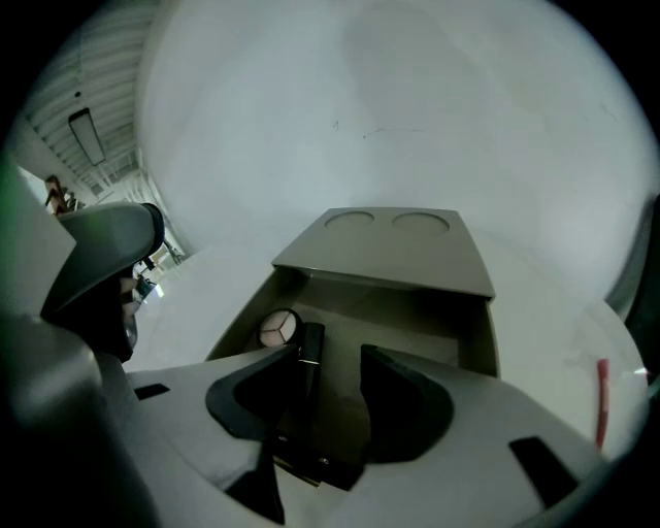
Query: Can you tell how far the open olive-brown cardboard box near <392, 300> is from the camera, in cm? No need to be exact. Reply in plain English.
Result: The open olive-brown cardboard box near <392, 300> sits 18 cm from the camera.
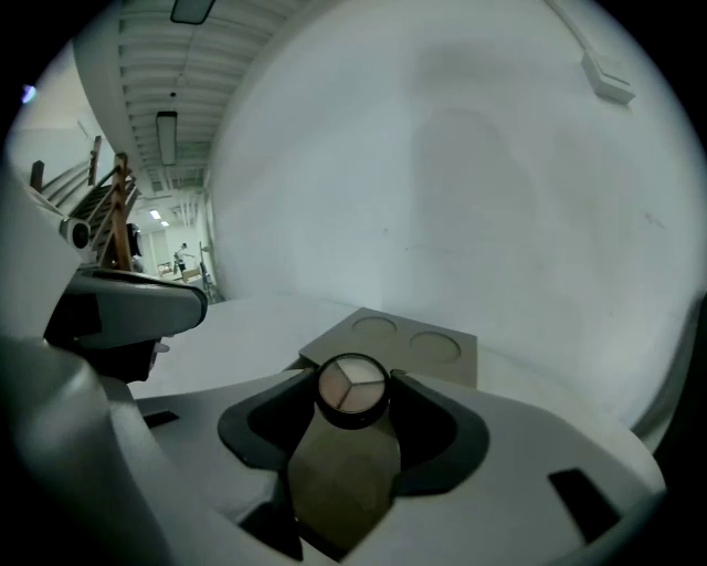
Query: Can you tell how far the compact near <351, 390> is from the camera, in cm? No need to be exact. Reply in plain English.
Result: The compact near <351, 390> sits 9 cm from the camera.
